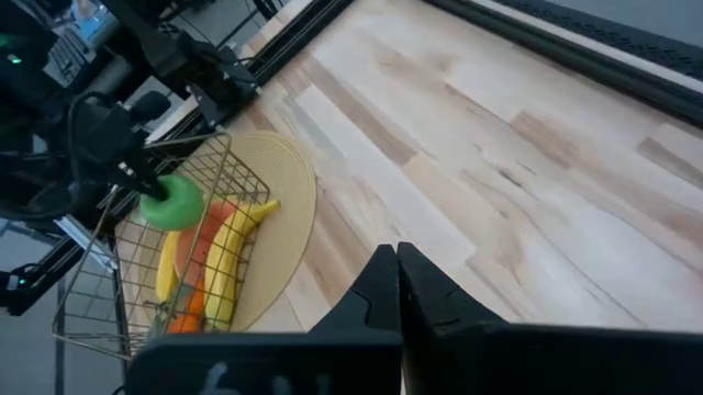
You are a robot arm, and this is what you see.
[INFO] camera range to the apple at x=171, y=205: 466 mm
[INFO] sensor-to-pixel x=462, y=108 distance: 468 mm
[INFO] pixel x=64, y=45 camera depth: 1161 mm
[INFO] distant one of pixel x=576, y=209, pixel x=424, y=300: pixel x=576, y=209
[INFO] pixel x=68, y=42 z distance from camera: 1140 mm
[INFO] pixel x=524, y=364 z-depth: 37 mm
